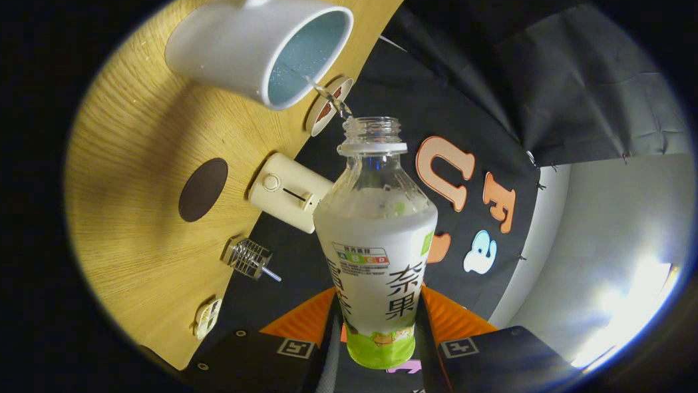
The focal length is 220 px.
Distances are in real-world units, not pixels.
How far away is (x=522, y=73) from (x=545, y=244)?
5.223 feet

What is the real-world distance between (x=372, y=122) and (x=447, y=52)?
100.6cm

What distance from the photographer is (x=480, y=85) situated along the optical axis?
775mm

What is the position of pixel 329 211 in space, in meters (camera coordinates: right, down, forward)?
(-0.008, 0.007, 0.086)

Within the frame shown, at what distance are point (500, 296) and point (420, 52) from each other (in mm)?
1566

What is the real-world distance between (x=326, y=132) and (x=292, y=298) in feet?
2.130

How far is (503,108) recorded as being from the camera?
32.97 inches

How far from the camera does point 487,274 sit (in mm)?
883

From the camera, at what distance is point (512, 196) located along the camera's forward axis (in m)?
0.977

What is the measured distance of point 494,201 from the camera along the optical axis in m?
0.916

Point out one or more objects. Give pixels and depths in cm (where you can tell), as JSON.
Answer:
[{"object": "bottle", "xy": [375, 240], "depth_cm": 7.7}, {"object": "booth wall", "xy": [548, 67]}]

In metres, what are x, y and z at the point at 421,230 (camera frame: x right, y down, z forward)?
(0.027, 0.015, 0.079)

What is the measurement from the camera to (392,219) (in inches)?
3.05

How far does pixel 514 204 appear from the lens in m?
0.978

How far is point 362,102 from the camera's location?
76.9cm

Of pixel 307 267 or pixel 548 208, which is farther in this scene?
pixel 548 208

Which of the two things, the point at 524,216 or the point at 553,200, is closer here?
the point at 524,216

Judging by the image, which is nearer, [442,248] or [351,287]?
[351,287]
